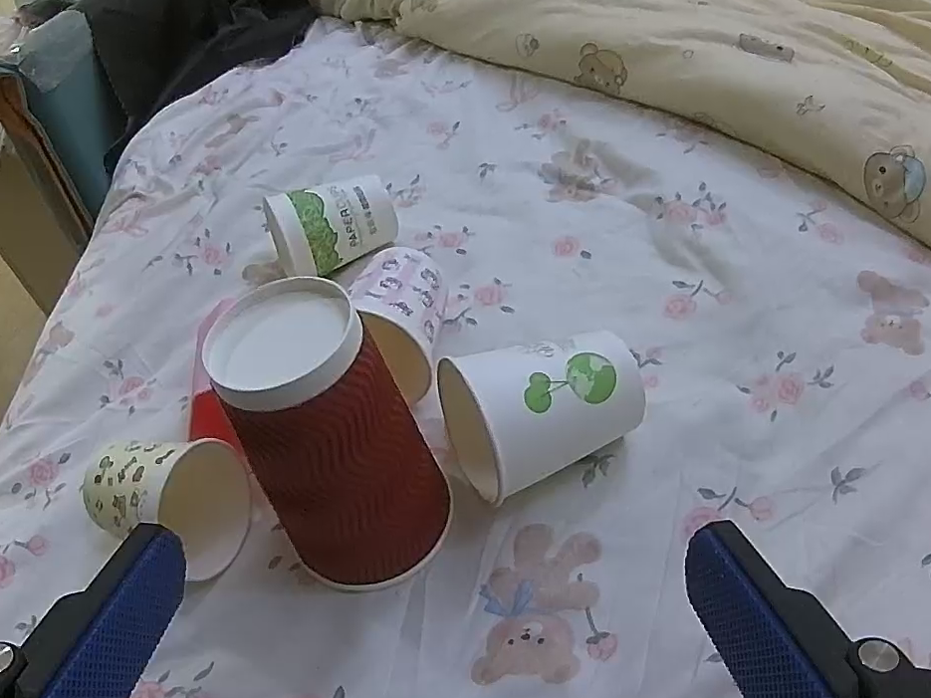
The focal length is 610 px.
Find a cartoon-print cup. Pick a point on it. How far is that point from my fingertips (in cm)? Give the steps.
Where the fingertips would meet: at (439, 523), depth ≈ 12.9 cm
Cartoon-print cup: at (522, 412), depth ≈ 24.9 cm
Ahead = object depth - fingertip depth = 24.9 - 12.9 = 12.0 cm
Right of the fingertips ≈ 3.5 cm
Down from the fingertips ≈ -1.2 cm
Total distance = √(ahead² + right² + down²) = √(12.0² + 3.5² + (-1.2)²) = 12.6 cm
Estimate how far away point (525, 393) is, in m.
0.253
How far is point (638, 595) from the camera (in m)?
0.240
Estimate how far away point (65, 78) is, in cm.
54.3
